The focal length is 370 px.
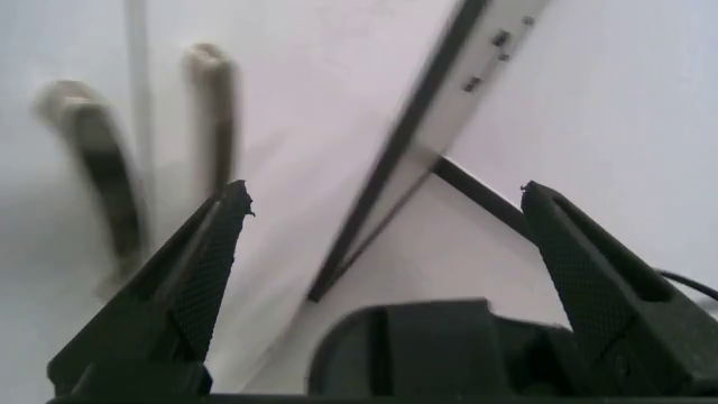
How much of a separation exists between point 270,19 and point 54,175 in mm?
127

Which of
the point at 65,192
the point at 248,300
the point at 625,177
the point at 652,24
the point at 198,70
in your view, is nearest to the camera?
the point at 65,192

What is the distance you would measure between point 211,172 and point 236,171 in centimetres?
2.4

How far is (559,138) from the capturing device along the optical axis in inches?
50.17

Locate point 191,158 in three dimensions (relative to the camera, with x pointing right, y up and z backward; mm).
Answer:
(-83, 23, -184)

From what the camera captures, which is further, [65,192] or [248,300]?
[248,300]

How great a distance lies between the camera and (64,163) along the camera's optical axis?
12.8 cm

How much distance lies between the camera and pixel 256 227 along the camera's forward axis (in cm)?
28.4

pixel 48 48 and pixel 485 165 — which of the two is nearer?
pixel 48 48

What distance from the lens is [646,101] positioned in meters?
1.11

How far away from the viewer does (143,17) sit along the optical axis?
0.427 ft

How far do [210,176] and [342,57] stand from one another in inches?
5.82

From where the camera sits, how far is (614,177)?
124.4 centimetres

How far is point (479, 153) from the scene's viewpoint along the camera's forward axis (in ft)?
4.72

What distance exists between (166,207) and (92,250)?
0.04 m

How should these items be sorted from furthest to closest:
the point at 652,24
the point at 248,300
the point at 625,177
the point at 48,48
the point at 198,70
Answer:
1. the point at 625,177
2. the point at 652,24
3. the point at 248,300
4. the point at 198,70
5. the point at 48,48

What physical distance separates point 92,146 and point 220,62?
6.7 cm

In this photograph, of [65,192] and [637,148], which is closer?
[65,192]

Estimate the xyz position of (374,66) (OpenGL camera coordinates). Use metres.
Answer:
(0.017, 0.126, -0.330)

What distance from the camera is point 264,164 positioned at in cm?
25.1

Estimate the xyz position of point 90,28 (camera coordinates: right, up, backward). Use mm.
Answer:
(-86, 57, -117)

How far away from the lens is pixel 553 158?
4.318 feet

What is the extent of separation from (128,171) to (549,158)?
143.2 centimetres
